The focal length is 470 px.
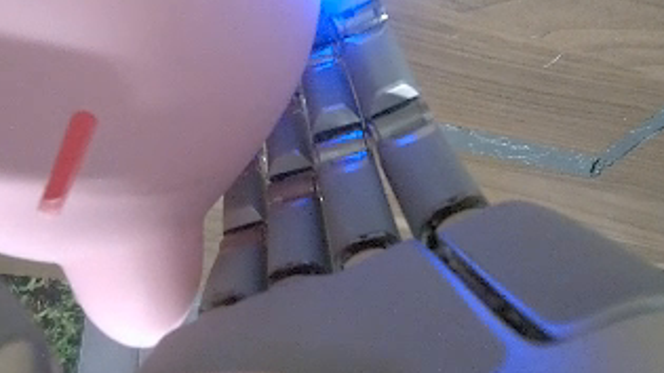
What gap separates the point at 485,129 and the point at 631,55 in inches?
2.52

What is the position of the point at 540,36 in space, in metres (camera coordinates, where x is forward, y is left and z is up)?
(0.203, -0.084, 0.057)

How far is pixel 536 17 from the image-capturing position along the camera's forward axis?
0.195 meters

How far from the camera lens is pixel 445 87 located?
0.705 feet

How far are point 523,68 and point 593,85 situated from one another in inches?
1.54

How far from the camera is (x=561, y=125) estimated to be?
0.811 ft

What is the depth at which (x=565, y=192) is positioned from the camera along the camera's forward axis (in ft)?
0.965

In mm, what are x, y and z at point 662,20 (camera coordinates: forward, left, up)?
(207, -133, 63)

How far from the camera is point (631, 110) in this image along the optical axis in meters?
0.248

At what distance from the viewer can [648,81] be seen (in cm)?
23.3

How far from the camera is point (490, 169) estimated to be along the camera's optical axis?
26.7 centimetres

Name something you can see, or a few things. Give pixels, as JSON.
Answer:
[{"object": "piggy bank", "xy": [53, 20]}]

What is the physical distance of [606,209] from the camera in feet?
1.037
